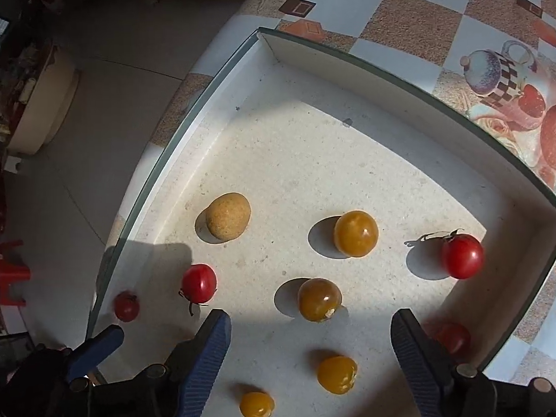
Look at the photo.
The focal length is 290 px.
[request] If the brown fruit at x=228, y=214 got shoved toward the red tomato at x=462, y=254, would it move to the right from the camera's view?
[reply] yes
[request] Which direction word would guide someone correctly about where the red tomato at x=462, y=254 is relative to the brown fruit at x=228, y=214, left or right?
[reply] right
